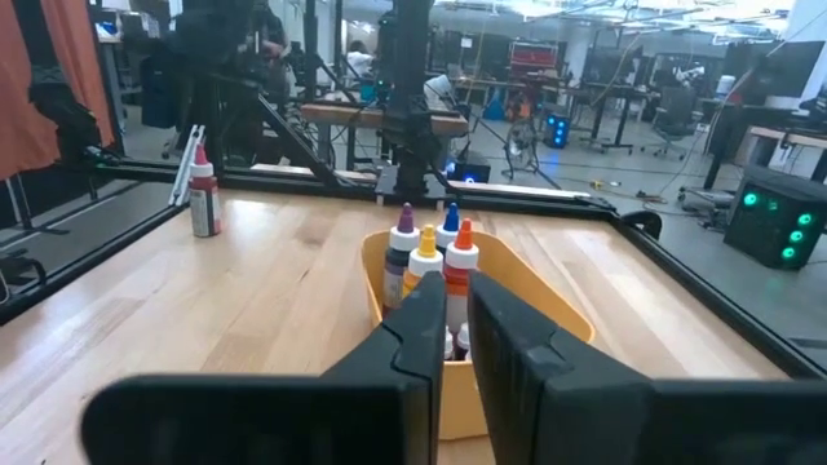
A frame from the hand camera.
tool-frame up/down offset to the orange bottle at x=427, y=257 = 81 millimetres down
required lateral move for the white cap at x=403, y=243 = left
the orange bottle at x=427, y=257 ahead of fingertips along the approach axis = 210 millimetres
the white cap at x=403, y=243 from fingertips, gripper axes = 19 millimetres left / 82 millimetres down / 241 millimetres forward
